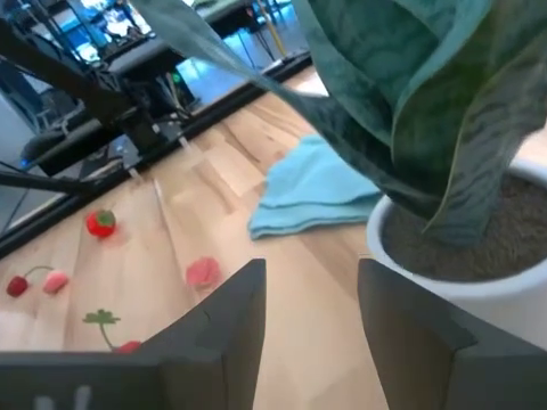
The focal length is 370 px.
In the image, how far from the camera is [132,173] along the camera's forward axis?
2.217 ft

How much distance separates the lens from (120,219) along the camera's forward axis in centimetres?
56.1

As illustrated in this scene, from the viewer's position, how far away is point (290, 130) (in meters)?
0.536

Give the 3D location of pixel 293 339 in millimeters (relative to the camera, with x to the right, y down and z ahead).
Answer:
(14, 93, 254)

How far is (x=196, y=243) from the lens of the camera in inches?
16.12

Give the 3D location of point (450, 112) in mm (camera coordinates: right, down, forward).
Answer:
(53, -28, 108)

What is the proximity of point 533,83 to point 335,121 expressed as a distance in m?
0.068

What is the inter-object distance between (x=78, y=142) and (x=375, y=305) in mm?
1031

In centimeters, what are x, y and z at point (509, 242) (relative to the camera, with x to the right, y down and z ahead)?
(10.1, 1.6, 15.4)

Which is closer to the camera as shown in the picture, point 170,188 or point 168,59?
point 170,188

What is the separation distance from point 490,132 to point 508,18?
36 mm

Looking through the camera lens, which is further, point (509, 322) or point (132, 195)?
point (132, 195)

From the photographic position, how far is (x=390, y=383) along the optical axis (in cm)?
8.3

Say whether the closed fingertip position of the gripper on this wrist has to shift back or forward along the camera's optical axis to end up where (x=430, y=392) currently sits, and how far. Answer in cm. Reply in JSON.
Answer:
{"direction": "back", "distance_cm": 4.3}

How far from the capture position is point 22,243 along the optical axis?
2.195 ft

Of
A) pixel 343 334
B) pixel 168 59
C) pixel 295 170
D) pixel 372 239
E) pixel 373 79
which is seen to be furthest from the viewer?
pixel 168 59

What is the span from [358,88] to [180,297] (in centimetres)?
26.7

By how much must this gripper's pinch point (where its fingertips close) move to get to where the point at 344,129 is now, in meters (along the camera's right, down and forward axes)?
(0.016, -0.050, 0.040)

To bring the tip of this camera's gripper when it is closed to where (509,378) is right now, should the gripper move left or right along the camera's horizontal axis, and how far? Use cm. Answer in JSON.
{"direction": "right", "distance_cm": 1.8}

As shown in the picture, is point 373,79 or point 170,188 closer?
point 373,79

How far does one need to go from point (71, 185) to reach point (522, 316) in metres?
0.729

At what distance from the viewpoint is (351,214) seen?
1.043 feet

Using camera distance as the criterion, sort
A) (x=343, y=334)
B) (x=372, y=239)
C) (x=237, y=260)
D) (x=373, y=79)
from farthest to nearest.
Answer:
(x=237, y=260), (x=343, y=334), (x=372, y=239), (x=373, y=79)

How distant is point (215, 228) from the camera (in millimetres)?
416

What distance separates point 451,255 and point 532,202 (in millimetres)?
44

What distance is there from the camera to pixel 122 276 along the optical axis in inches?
16.71

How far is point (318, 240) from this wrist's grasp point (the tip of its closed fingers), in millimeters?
215
